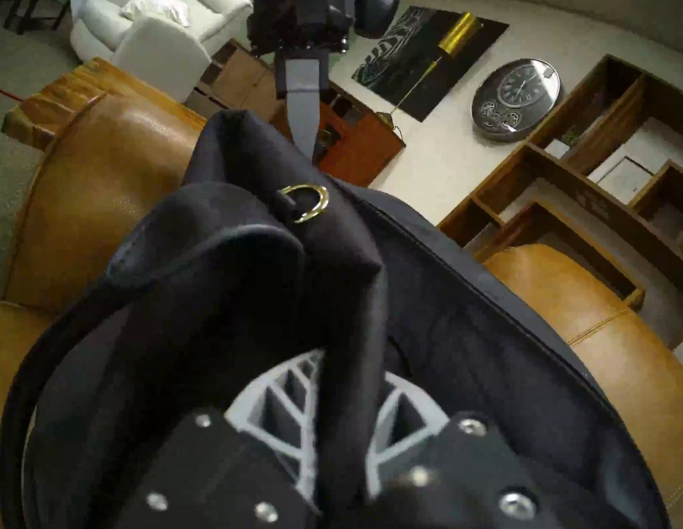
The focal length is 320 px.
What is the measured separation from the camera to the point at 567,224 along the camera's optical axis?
128.6 cm

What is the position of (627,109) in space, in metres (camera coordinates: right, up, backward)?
(1.386, 0.754, -1.289)

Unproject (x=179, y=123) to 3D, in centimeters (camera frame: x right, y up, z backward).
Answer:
(-18.5, 16.2, -34.9)

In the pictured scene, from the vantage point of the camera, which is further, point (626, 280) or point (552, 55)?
point (552, 55)

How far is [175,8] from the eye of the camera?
171.6 cm

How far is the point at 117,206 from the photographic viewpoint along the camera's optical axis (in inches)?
10.15

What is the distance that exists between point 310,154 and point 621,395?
542mm

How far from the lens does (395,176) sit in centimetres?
248.4

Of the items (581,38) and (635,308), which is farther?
(581,38)

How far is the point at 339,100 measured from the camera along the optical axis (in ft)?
9.630

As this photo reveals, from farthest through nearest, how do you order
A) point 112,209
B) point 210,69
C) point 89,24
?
point 210,69 → point 89,24 → point 112,209

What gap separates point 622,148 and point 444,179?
1042 millimetres

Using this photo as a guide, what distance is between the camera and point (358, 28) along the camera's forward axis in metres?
0.244

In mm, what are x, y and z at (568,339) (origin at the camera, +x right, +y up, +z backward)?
(371, -121, -488)

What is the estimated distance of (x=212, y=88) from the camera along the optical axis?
317.6 centimetres

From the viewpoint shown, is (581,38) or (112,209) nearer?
(112,209)

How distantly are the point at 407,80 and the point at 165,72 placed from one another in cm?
200.0

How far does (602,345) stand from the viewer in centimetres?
46.4

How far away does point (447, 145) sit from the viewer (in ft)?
7.330

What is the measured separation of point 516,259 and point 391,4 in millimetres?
577

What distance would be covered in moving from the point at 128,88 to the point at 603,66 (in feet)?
6.762

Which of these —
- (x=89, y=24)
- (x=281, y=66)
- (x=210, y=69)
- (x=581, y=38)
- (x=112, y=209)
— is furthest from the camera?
(x=210, y=69)

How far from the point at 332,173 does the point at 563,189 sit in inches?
61.31
